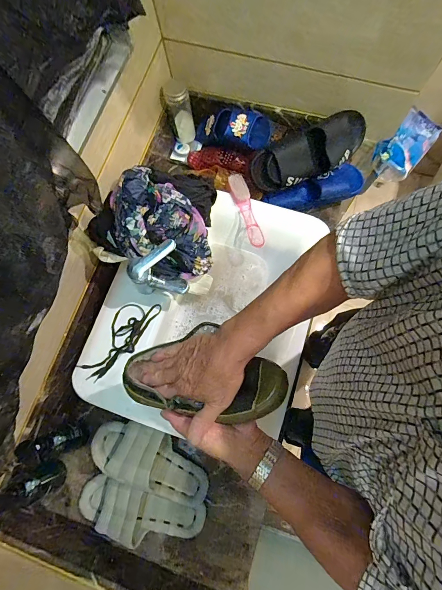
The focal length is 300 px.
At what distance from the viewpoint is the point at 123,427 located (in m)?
0.710

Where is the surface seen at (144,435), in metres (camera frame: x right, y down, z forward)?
(-0.161, 0.296, 0.646)

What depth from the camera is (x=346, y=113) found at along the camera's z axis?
2.413 feet

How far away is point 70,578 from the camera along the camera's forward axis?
57.9cm

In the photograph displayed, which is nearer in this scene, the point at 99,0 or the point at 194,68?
the point at 99,0

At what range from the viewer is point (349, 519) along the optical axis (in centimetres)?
37.1

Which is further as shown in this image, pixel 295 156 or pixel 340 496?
pixel 295 156

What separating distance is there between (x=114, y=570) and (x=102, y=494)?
0.459 feet

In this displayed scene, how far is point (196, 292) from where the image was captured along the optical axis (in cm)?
71.8

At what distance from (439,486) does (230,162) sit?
2.567 ft

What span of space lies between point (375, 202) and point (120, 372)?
1562 mm

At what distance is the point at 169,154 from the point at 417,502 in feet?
2.996

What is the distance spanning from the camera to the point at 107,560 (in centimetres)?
63.9

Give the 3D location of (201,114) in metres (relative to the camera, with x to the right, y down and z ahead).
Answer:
(-0.053, -0.500, 0.858)

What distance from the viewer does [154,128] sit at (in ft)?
2.663

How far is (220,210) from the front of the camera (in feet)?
2.542

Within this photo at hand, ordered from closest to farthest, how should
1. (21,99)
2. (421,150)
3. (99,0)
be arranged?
(21,99) → (99,0) → (421,150)

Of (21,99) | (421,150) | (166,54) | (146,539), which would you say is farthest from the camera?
(421,150)

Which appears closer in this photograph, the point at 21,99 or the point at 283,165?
the point at 21,99

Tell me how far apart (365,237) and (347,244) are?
0.067ft

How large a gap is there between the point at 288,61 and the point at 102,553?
1.148 meters

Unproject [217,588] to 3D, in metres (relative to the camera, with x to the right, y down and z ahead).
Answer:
(-0.007, 0.624, 0.641)

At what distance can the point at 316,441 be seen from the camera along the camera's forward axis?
48.7cm
